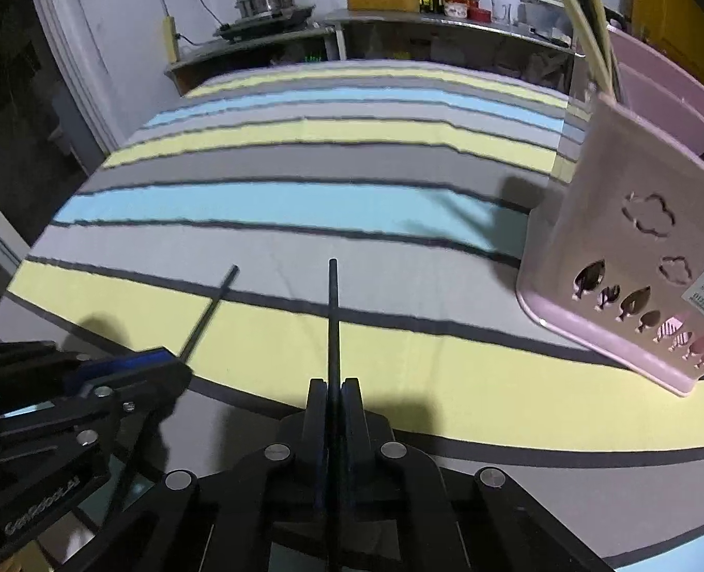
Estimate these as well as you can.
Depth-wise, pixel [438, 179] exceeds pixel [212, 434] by 8.6 centimetres.
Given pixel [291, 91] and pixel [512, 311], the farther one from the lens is pixel [291, 91].
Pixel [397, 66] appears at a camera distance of 38.8 centimetres.
